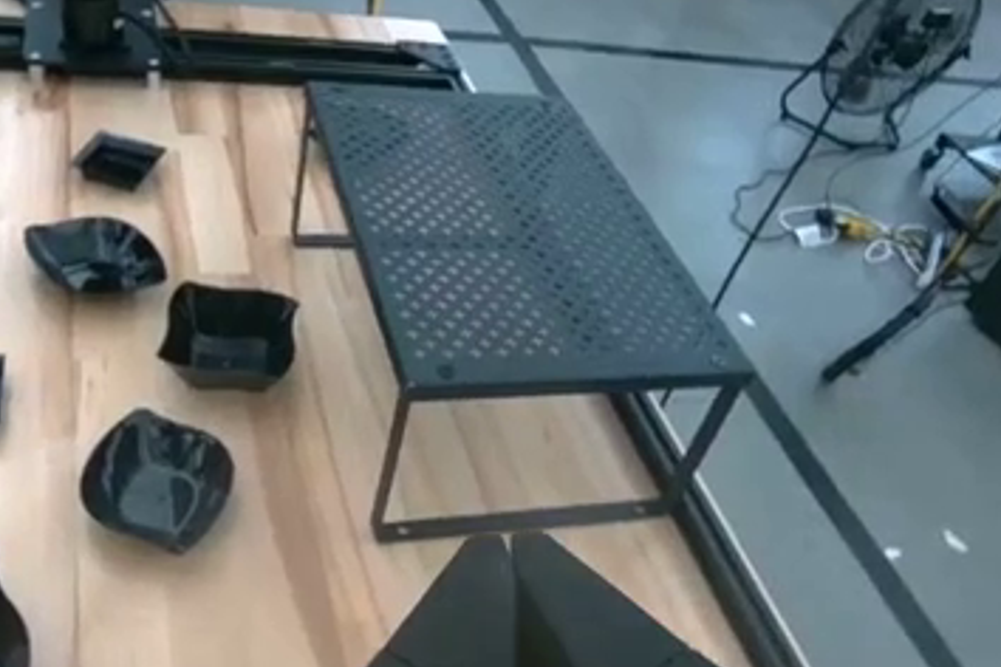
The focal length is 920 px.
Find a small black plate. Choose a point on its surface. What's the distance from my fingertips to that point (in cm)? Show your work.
Where the fingertips would meet: pixel (510, 571), depth ≈ 10.9 cm
Small black plate: pixel (156, 481), depth ≈ 54.0 cm
Forward = object depth - fingertip depth = 54.0 - 10.9 = 43.1 cm
Right of the fingertips ≈ -16.6 cm
Down from the fingertips ≈ 2.1 cm
Distance = √(forward² + right² + down²) = √(43.1² + (-16.6)² + 2.1²) = 46.2 cm
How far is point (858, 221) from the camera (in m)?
2.736
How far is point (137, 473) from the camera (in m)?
0.541
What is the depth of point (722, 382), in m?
0.545
